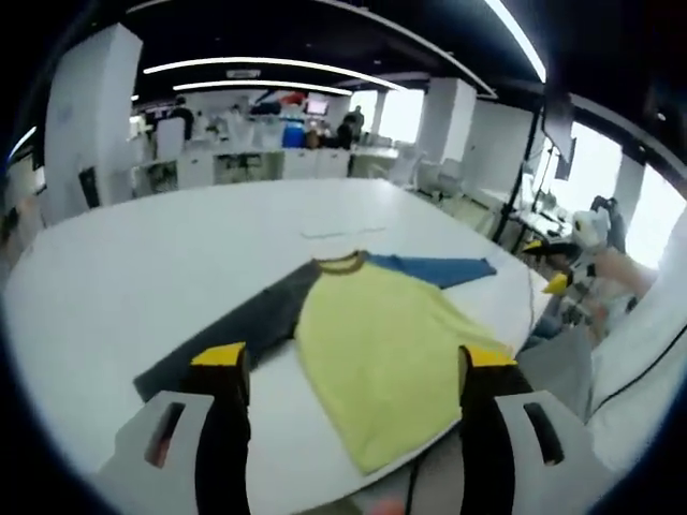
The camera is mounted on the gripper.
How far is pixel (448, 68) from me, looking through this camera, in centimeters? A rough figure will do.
Roughly 306 cm from the viewpoint.
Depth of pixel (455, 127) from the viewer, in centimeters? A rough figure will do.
It's about 371 cm away.
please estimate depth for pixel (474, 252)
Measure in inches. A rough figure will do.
About 29 in from the camera.
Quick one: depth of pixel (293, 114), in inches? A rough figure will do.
The depth is 208 in.
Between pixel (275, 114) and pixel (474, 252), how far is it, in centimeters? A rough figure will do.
Close to 623 cm.
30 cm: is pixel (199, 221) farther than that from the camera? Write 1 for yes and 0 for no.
1
